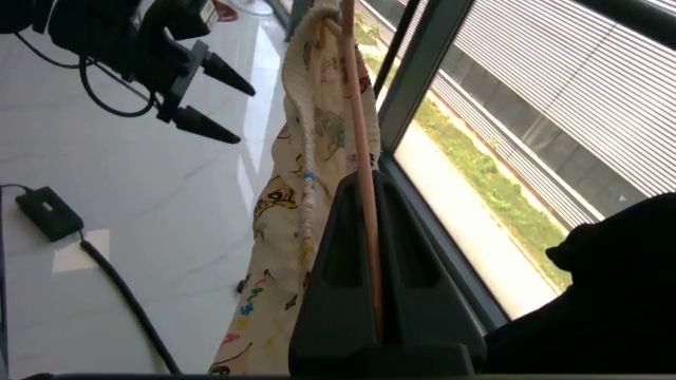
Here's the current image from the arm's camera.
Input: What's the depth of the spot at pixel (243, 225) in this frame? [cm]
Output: I'd estimate 115.4 centimeters.
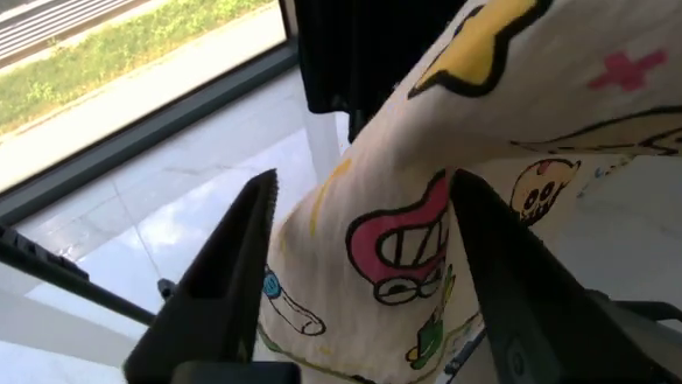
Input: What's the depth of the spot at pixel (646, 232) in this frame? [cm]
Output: I'd estimate 96.2 centimeters.
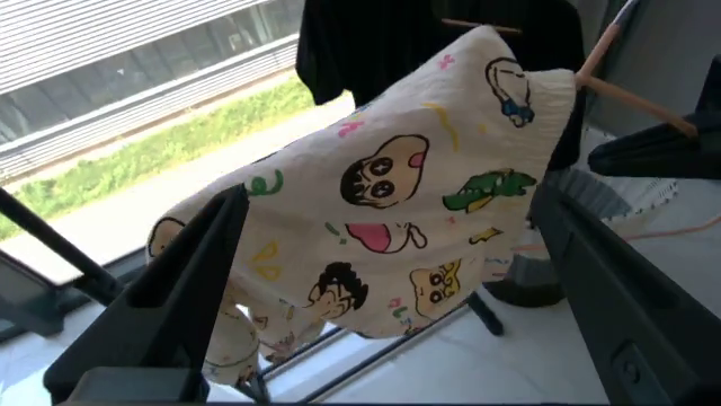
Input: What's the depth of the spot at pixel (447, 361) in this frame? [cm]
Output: I'd estimate 95.5 centimeters.
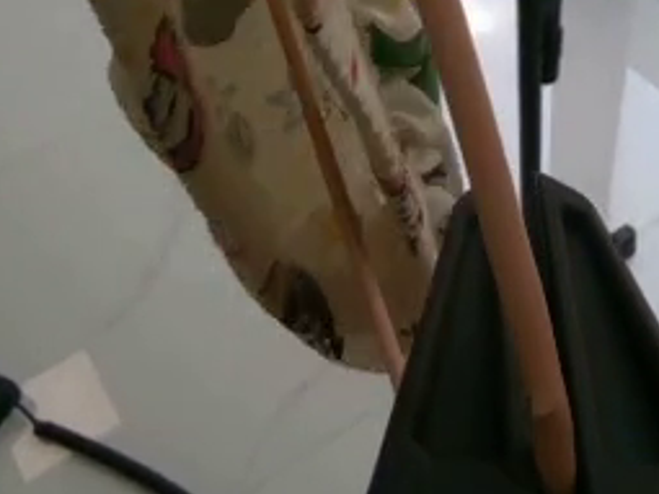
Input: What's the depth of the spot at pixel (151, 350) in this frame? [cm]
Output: I'd estimate 109.2 centimeters.
